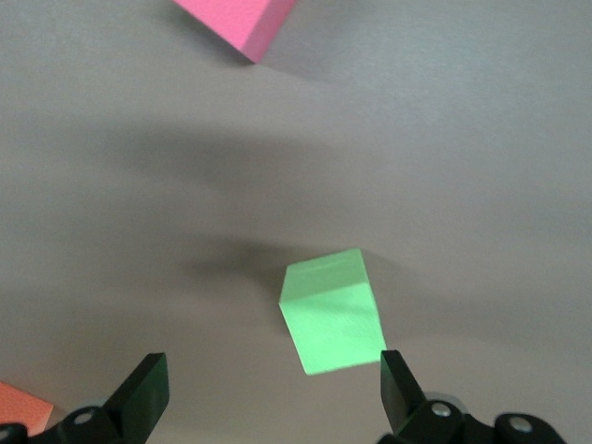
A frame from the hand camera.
**Estimate the camera's range to the orange cube near (16, 406). Reply in plain English.**
The camera is 34 cm from the orange cube near (16, 406).

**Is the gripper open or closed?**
open

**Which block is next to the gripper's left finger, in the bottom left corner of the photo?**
the orange block

**How far back from the lens is the green block near (333, 312)? Reply in plain English.**
Maybe 22 cm.

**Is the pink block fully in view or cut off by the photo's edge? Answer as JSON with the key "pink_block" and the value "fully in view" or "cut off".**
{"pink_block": "cut off"}

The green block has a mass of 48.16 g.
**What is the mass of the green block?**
The green block has a mass of 48.16 g.

